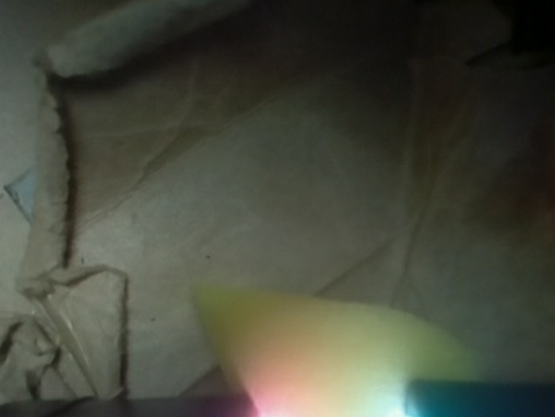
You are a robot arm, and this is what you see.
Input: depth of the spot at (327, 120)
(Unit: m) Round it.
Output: 0.08 metres
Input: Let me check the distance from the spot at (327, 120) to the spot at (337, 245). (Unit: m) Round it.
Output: 0.02 metres
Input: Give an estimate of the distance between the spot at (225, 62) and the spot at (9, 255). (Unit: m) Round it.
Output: 0.04 metres
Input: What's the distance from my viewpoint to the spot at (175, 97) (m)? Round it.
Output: 0.07 metres
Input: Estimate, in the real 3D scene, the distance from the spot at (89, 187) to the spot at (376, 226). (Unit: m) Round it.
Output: 0.04 metres
